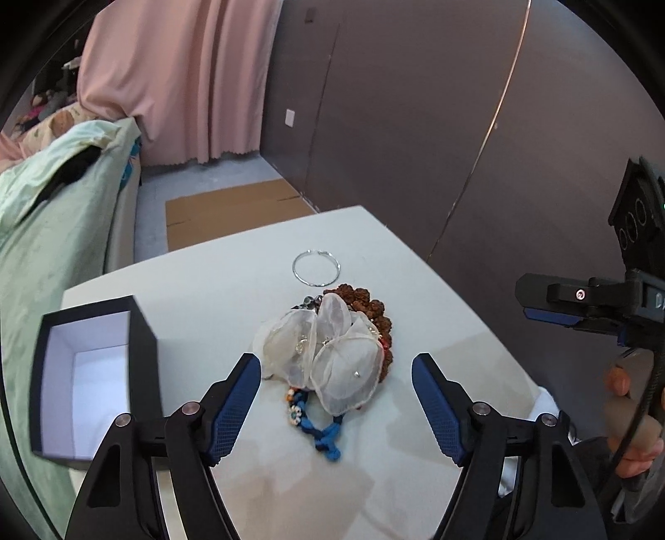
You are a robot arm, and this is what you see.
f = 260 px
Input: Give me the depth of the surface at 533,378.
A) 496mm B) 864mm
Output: A) 496mm
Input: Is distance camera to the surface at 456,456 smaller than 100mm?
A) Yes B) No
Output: A) Yes
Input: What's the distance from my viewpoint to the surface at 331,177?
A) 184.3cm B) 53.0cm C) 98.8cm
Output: C) 98.8cm
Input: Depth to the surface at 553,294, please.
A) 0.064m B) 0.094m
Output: B) 0.094m
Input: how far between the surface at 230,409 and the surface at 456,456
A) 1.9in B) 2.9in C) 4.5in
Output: B) 2.9in
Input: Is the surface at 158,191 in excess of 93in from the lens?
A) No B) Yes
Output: A) No
